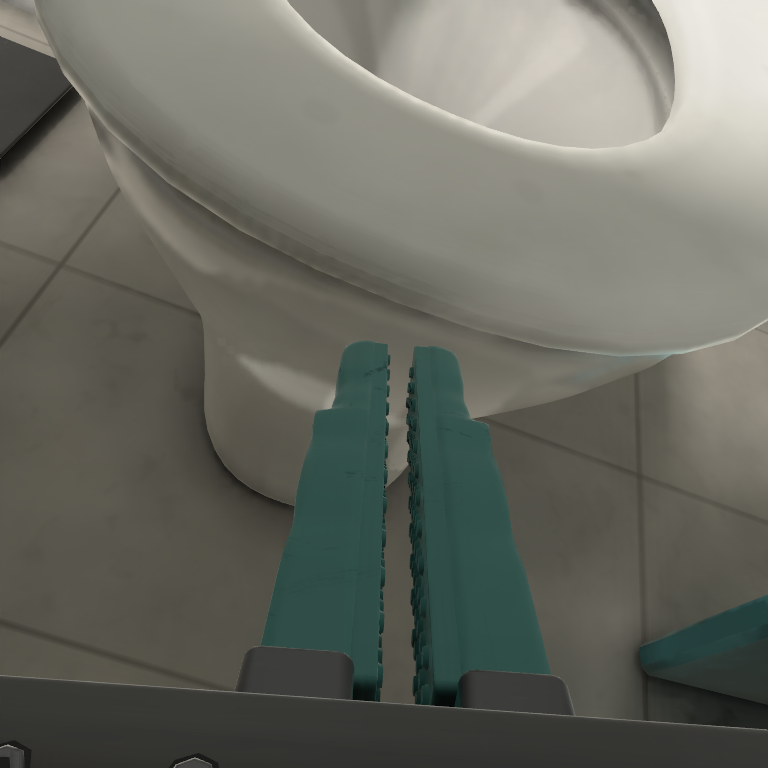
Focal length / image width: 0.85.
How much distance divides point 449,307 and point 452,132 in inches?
2.84

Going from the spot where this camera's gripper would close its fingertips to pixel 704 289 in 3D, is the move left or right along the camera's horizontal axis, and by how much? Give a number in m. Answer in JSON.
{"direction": "right", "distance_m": 0.101}

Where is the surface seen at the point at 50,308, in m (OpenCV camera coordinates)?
(-0.323, -0.073, 0.636)

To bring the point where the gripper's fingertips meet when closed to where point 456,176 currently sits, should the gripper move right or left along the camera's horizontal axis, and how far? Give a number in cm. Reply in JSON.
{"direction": "right", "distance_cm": 1.9}

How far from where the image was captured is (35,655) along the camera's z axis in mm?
477

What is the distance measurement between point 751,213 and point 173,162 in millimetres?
211

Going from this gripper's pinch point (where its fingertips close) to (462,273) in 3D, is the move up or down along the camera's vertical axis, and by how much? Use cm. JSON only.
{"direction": "up", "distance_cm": 2.9}

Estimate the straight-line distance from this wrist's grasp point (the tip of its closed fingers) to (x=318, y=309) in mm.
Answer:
65

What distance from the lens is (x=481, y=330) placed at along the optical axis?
7.66 inches

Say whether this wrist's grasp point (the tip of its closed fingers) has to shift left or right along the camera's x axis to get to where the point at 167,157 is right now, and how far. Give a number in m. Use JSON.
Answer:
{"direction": "left", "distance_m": 0.064}

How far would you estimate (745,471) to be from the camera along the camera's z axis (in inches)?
31.22

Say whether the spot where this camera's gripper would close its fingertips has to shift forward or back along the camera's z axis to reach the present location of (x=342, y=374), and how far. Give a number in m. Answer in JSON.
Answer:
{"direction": "back", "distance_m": 0.021}

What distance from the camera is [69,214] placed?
2.316ft

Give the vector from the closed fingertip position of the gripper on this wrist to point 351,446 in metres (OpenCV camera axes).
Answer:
(-0.009, 0.014, -0.051)

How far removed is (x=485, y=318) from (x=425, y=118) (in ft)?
0.263

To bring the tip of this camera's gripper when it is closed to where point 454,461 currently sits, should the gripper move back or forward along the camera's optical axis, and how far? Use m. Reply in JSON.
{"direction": "back", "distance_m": 0.053}

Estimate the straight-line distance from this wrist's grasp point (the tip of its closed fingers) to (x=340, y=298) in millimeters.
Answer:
56

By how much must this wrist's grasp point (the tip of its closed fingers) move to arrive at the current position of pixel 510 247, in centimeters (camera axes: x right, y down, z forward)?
(3.4, -3.8, 2.9)

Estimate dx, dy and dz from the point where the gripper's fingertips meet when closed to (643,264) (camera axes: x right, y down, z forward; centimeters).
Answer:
(8.0, -3.6, 4.4)

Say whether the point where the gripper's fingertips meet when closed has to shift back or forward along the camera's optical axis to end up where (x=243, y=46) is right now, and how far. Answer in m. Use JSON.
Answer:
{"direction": "forward", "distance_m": 0.045}
